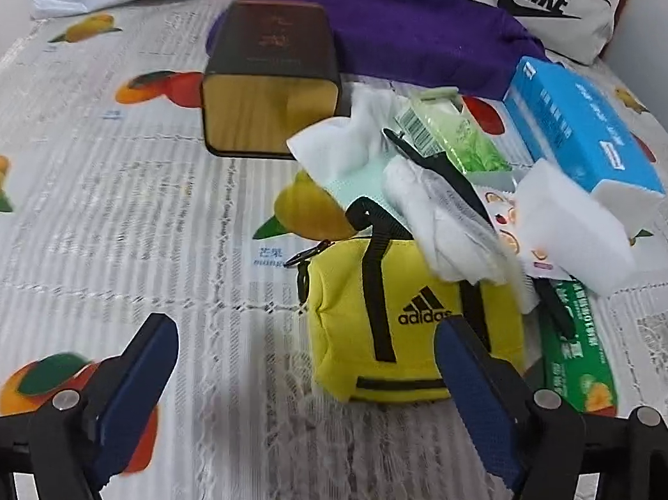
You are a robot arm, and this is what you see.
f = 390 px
width of the dark tin box located at <275, 80> in scene ... 7.7 cm
the purple towel located at <395, 28> vs the blue tissue pack located at <582, 122> farther ... The purple towel
the white sponge block located at <569, 219> depth (from camera) ... 17.1 cm
